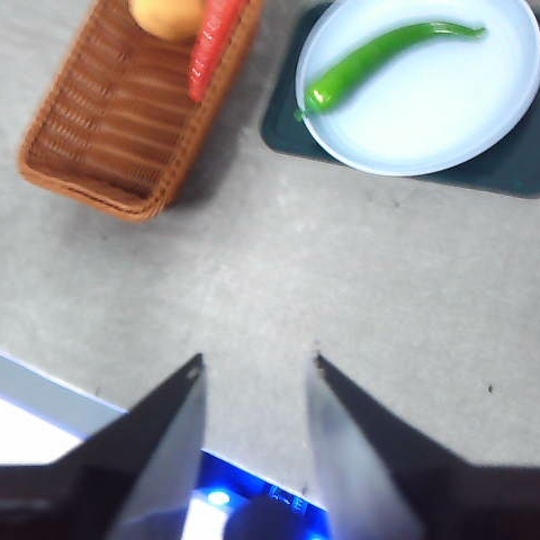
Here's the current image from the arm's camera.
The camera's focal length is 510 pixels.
**Are the gripper and the pepper near (342,79) aligned to within 5 cm? Yes or no?**
no

**Along the approach direction, how far must the gripper still advance to reach the pepper near (342,79)? Use a full sentence.**
Moving straight along its axis, the tool tip reaches the level of the pepper near (342,79) after 36.8 cm.

**Is the plate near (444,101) leftwards compared to the claw? Yes or no?**
no

